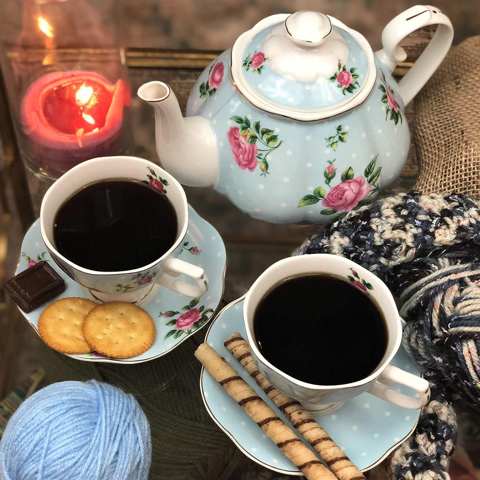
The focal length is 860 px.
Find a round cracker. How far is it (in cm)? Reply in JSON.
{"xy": [118, 329], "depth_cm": 58.4}
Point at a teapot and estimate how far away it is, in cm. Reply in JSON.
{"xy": [298, 116], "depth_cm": 55.8}
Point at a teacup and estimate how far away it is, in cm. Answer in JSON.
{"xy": [347, 390], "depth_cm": 51.5}
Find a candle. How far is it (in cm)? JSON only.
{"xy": [72, 118], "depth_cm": 66.9}
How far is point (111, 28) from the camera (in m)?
0.733
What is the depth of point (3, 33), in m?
0.737
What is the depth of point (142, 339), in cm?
58.7
